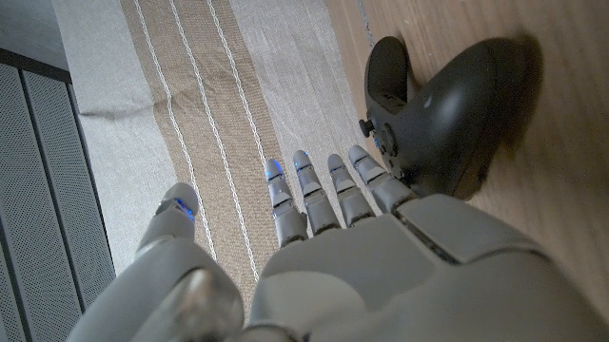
1. How far from the camera would you say the spot at pixel column 160, row 199 is?
A: 2371 mm
B: 628 mm
C: 1220 mm
B: 628 mm
2. The spot at pixel column 69, row 40 or the spot at pixel column 236, row 271, which one's closer?
A: the spot at pixel column 236, row 271
B: the spot at pixel column 69, row 40
A: the spot at pixel column 236, row 271
3. Compute the depth of the spot at pixel column 51, row 240 in camera coordinates.
A: 1030 mm
B: 1682 mm
A: 1030 mm
